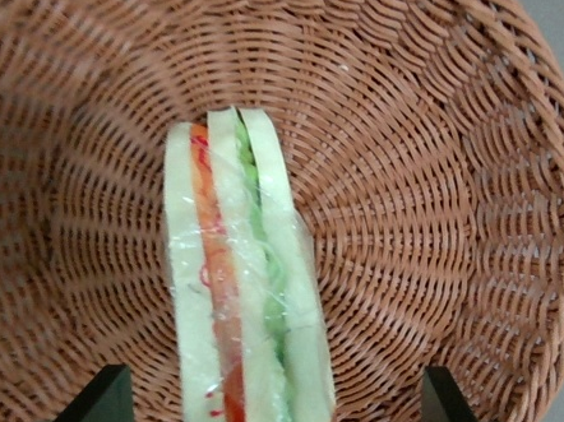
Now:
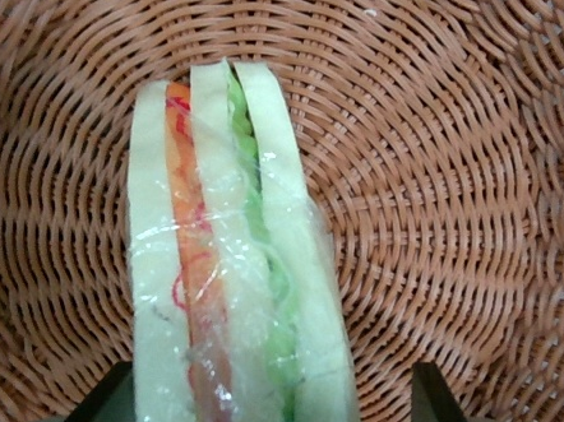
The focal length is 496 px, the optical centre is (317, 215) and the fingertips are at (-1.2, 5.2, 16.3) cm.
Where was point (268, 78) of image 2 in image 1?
[265, 121]
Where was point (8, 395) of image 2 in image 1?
[66, 362]
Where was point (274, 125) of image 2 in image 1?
[270, 157]
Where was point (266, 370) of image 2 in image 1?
[264, 323]
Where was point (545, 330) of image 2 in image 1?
[482, 311]
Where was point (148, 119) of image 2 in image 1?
[177, 152]
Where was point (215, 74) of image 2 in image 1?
[226, 118]
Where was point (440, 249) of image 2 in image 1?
[399, 248]
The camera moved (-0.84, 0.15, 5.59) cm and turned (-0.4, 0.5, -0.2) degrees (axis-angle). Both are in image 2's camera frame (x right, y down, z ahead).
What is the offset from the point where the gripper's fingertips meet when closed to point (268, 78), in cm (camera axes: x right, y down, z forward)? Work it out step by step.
In image 1: (265, 121)
Lens distortion: small
Without the rotation = (265, 121) rotated by (0.4, -0.5, 0.2) degrees = (261, 117)
Parallax in y = 117 - 78 = 39 px
Pixels from centre = 117 - 215 = -98 px
Depth = (focal length * move down - pixels from centre * move ahead) / parallax = (496 * 0.15 - (-98) * 5.59) / 39 = (74.4 - (-547.82)) / 39 = 622.22 / 39 = 16.0 cm
Right of the camera = (x - centre x) * depth / focal length = (268 - 317) * 16.0 / 496 = -1.6 cm
Down from the camera = (y - centre y) * depth / focal length = (78 - 215) * 16.0 / 496 = -4.4 cm
From the fingertips = (right, down, depth) - fingertips = (-1.6, -4.4, 16.0) - (-1.2, 5.2, 16.3) = (-0.4, -9.6, -0.3) cm
Is that point where the fingertips would close? no
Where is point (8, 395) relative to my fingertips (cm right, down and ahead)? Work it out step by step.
In image 1: (66, 362)
Lens distortion: small
Without the rotation = (66, 362) rotated by (0.4, -0.5, 0.2) degrees = (61, 358)
Parallax in x = 61 - 8 = 53 px
Pixels from centre = 61 - 317 = -256 px
Depth = (focal length * move right - pixels from centre * move ahead) / parallax = (496 * (-0.84) - (-256) * 5.59) / 53 = (-416.64 - (-1431.04)) / 53 = 1014.4 / 53 = 19.1 cm
Right of the camera = (x - centre x) * depth / focal length = (8 - 317) * 19.1 / 496 = -11.9 cm
Down from the camera = (y - centre y) * depth / focal length = (395 - 215) * 19.1 / 496 = 6.9 cm
From the fingertips = (right, down, depth) - fingertips = (-11.9, 6.9, 19.1) - (-1.2, 5.2, 16.3) = (-10.7, 1.7, 2.8) cm
Is that point where the fingertips would close? no
